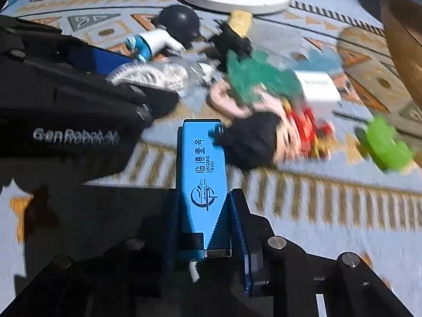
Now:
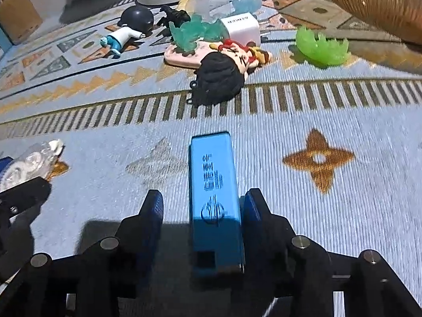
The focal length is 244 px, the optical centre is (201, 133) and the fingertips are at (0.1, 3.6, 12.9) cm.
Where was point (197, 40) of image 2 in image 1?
[260, 89]
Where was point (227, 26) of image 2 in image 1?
[304, 87]
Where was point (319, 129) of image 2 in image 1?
[370, 252]
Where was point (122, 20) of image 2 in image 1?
[161, 19]
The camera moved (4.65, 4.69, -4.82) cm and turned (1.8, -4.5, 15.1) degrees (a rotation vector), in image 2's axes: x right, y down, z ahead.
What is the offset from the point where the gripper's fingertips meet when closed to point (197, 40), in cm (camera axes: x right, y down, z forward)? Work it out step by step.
In image 1: (260, 89)
Lens distortion: small
With the camera's turn undone = (260, 89) rotated by (-1.8, 4.5, -15.1) degrees = (267, 79)
Parallax in x = 267 − 197 = 70 px
Pixels from centre = 267 − 201 = 66 px
Depth = (focal length × move right − pixels from centre × move ahead) / parallax = (244 × 4.65 − 66 × (-4.82)) / 70 = (1134.6 − (-318.12)) / 70 = 1452.72 / 70 = 20.8 cm
Right of the camera ≈ -0.3 cm
Down from the camera ≈ -8.3 cm
Offset = (right, down, depth) − fingertips = (-0.3, -8.3, 20.8) − (0.1, 3.6, 12.9) = (-0.4, -11.9, 7.9) cm
Between the fingers? no
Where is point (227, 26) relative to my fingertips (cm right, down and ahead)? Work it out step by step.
In image 1: (304, 87)
Lens distortion: significant, but it mostly cancels in the depth
With the camera's turn undone = (304, 87) rotated by (-1.8, 4.5, -15.1) degrees = (311, 65)
Parallax in x = 311 − 227 = 84 px
Pixels from centre = 311 − 201 = 110 px
Depth = (focal length × move right − pixels from centre × move ahead) / parallax = (244 × 4.65 − 110 × (-4.82)) / 84 = (1134.6 − (-530.2)) / 84 = 1664.8 / 84 = 19.8 cm
Right of the camera ≈ 2.3 cm
Down from the camera ≈ -9.4 cm
Offset = (right, down, depth) − fingertips = (2.3, -9.4, 19.8) − (0.1, 3.6, 12.9) = (2.2, -13.0, 6.9) cm
Between the fingers? no
